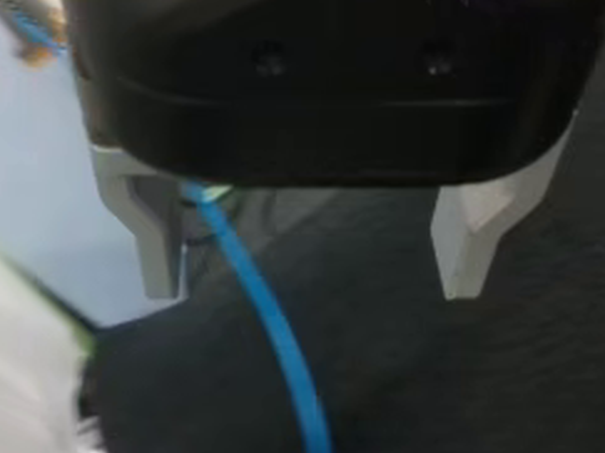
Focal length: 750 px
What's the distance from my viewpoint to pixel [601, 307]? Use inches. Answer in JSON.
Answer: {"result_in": 30.0}
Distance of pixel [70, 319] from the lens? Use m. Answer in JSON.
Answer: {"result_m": 0.914}
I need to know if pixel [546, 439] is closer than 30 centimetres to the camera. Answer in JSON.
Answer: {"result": false}
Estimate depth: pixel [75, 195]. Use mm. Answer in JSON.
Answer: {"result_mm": 1039}
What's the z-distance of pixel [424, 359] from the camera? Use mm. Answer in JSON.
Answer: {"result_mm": 792}
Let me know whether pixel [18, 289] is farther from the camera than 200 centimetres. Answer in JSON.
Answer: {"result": false}
